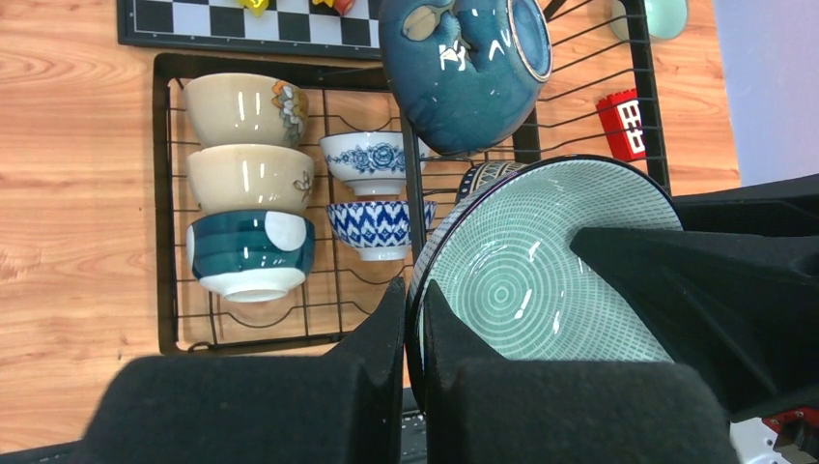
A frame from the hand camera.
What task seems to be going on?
The gripper seems to be putting a dish into the rack or taking one out.

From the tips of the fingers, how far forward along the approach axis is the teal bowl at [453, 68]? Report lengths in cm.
About 13.4 centimetres.

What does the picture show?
A black gripper holds a pale ridged dish over a wire rack of bowls on a wood-grain surface.

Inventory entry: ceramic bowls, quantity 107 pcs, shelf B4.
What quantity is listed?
The listed quantity is 107 pcs.

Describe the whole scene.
A black wire rack holding several ceramic bowls in beige, teal and blue-and-white sits on a wood-grain surface. A black gripper is holding a pale dish with fine rings and a dark rim over the rack's right side. Part of a black-and-white checkered board shows at the top, and a red block lies to the right.

